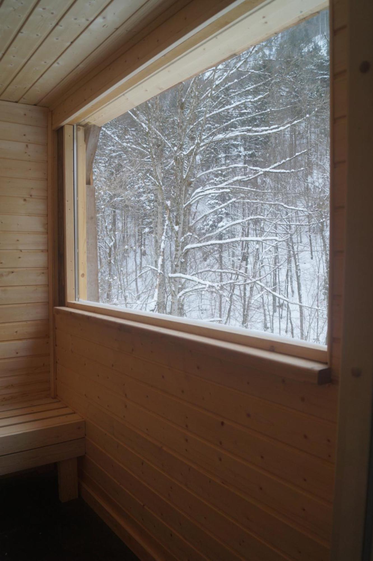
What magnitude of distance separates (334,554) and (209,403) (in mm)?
893

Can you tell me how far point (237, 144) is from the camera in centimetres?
182

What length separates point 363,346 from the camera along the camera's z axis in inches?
29.5

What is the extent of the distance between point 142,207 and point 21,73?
0.98 meters

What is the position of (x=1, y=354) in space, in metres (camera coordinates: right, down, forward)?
(-1.21, 0.48, 3.02)

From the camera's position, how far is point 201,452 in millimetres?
1717

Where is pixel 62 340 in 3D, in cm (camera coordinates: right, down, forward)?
(-82, 40, 305)

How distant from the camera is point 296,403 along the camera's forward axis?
1.30 m

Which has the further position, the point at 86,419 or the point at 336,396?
the point at 86,419

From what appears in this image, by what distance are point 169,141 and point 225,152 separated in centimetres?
60

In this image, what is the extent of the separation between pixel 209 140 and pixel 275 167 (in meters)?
0.58

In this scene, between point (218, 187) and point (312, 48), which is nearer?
point (312, 48)

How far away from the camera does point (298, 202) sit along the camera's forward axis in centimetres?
148

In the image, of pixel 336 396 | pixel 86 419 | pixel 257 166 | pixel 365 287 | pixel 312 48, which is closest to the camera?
pixel 365 287

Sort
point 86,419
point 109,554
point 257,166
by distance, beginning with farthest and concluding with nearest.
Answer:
point 86,419 → point 109,554 → point 257,166

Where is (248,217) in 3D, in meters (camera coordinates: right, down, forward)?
(0.23, -0.24, 1.74)

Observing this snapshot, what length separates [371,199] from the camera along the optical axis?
727 millimetres

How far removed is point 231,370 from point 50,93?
2.19m

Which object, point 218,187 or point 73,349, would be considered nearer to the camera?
point 218,187

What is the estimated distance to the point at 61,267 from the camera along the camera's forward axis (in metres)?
3.12

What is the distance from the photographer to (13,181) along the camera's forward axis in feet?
9.88

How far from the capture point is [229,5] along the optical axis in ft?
4.98

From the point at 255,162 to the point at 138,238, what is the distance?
3.48 feet
